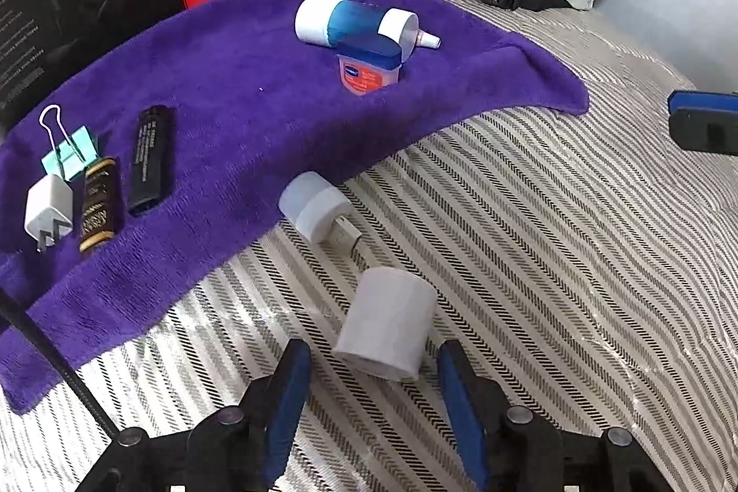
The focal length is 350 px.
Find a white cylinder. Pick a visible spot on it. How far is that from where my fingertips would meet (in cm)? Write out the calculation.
Where the fingertips would meet: at (373, 350), depth ~ 13.1 cm
White cylinder: at (390, 315), depth ~ 10.8 cm
Forward = object depth - fingertip depth = 10.8 - 13.1 = -2.3 cm
Right of the fingertips ~ 0.5 cm
Down from the fingertips ~ -1.7 cm
Total distance = sqrt(forward**2 + right**2 + down**2) = sqrt((-2.3)**2 + 0.5**2 + (-1.7)**2) = 2.9 cm
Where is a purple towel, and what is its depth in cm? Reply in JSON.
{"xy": [264, 111], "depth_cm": 17.7}
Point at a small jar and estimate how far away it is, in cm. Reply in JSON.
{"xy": [368, 57], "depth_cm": 15.4}
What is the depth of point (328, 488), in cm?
10.3
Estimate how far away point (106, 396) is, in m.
0.112
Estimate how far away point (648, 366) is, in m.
0.117
